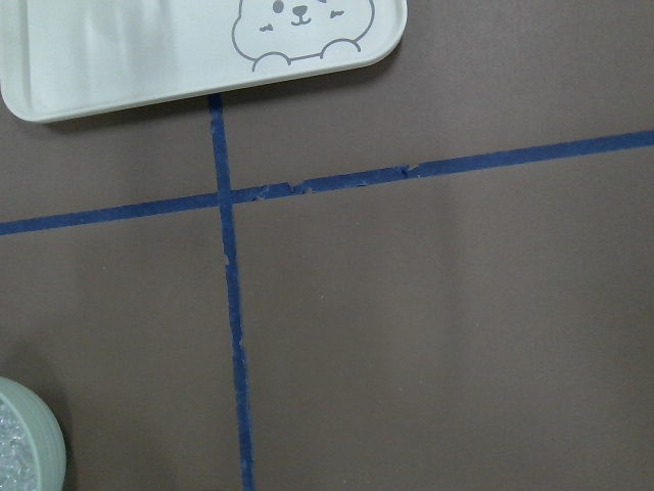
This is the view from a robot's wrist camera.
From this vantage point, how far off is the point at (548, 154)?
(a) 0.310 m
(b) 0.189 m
a
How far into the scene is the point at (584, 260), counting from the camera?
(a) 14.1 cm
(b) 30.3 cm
b
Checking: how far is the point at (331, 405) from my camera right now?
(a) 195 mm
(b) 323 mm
b
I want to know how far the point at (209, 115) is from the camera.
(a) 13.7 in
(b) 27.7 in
a
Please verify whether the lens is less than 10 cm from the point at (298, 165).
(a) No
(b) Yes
a
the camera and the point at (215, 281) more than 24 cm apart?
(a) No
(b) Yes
b
